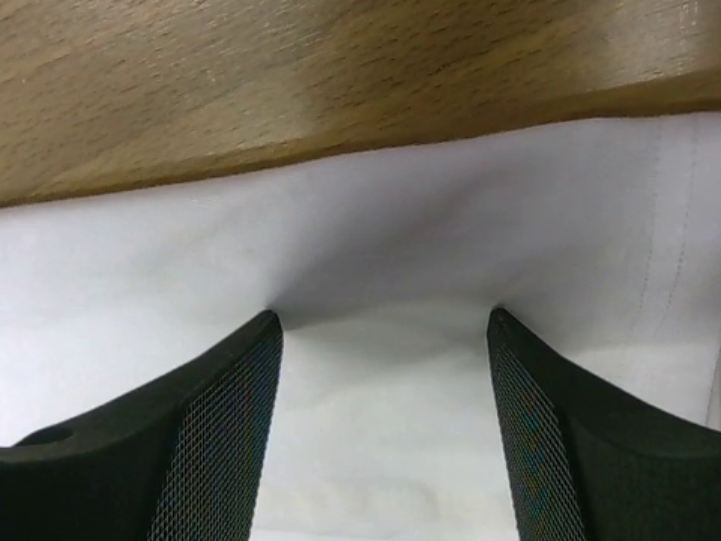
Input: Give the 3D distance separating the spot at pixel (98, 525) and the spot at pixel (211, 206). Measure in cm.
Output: Just about 9 cm.
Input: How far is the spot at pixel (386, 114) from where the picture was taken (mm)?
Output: Depth: 122 mm.
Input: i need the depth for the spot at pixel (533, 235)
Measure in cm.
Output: Depth: 13 cm.
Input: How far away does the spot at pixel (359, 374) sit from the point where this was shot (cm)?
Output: Roughly 17 cm from the viewpoint.
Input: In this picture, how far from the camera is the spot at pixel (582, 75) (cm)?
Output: Its depth is about 11 cm.
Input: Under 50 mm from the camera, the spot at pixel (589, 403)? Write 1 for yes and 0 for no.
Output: 0
